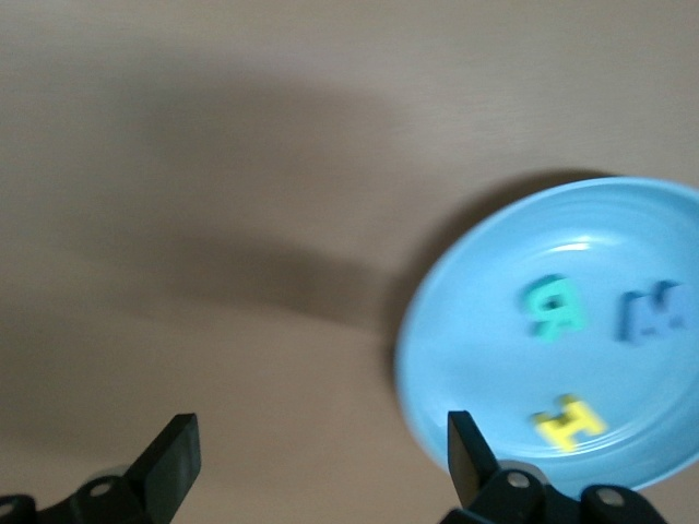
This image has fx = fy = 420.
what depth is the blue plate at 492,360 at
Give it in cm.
24 centimeters
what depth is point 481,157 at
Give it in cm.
21 centimeters
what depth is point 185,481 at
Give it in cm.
14 centimeters
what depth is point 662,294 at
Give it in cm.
23 centimeters
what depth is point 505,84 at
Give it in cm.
20 centimeters
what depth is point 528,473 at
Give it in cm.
10 centimeters
